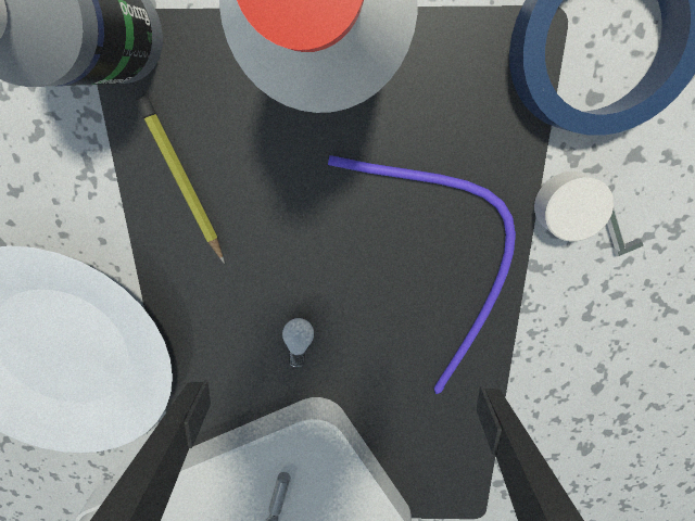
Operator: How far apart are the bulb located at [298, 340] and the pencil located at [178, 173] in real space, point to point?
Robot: Around 14.0 cm
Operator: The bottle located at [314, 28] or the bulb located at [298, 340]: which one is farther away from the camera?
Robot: The bulb
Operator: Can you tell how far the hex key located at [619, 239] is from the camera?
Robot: Around 30.3 cm
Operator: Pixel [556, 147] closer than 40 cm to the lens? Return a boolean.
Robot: True
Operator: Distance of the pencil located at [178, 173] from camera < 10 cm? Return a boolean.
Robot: False
